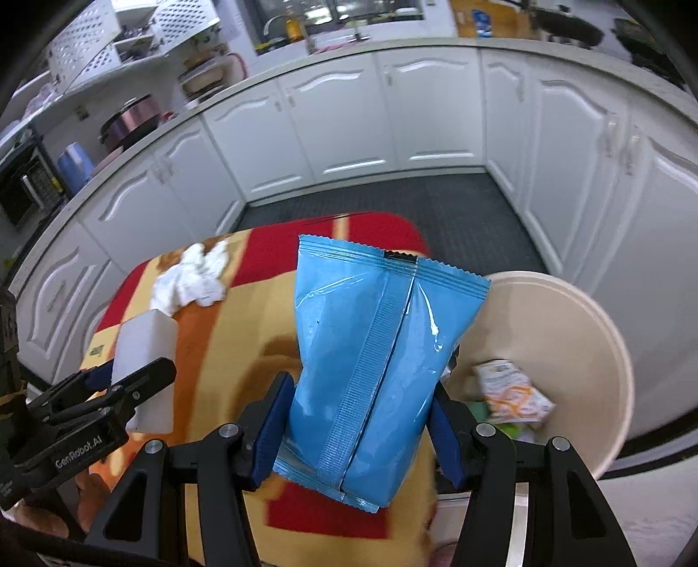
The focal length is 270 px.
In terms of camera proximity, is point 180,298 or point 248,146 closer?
point 180,298

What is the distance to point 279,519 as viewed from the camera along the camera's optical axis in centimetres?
14.2

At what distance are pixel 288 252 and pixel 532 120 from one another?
0.886m

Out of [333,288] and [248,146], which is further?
[248,146]

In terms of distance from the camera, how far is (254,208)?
1.510 meters

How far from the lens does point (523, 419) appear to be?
0.327 metres

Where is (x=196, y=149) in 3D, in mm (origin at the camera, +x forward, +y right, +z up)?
(1006, -773, 801)

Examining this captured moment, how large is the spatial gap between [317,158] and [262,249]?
1.173 meters

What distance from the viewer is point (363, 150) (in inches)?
47.12

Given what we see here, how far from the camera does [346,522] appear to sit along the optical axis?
0.442ft

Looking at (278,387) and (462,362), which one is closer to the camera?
(278,387)

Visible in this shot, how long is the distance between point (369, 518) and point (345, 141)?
141.6 cm

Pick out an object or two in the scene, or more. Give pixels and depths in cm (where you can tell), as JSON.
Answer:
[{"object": "blue snack bag", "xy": [371, 362], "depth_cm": 10.0}, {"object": "foam block", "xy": [144, 362]}, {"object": "dark floor", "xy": [393, 196], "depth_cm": 122.9}, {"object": "beige trash bin", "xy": [580, 314], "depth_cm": 25.1}]

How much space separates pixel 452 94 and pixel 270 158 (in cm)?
98.4

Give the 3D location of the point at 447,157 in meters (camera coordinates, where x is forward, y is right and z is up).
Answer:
(1.163, 0.497, 0.784)

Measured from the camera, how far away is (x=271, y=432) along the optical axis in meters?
0.083

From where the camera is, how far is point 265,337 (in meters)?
0.238

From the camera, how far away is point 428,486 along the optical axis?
0.485 ft
